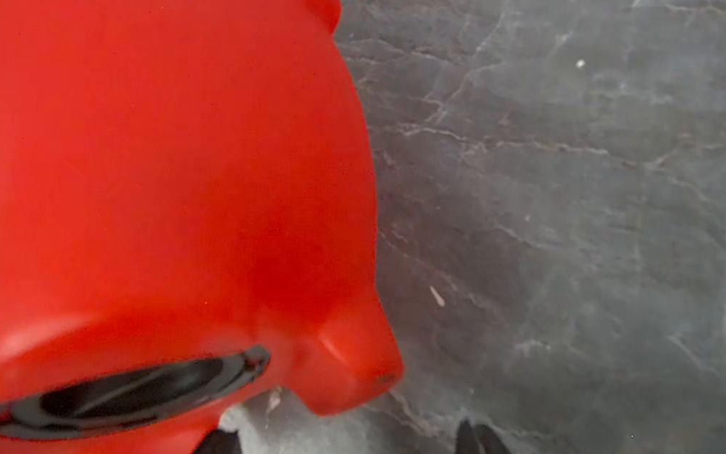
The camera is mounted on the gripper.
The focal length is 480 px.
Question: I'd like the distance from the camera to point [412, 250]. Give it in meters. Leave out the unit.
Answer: 0.136

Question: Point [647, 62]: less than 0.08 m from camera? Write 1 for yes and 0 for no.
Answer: 0

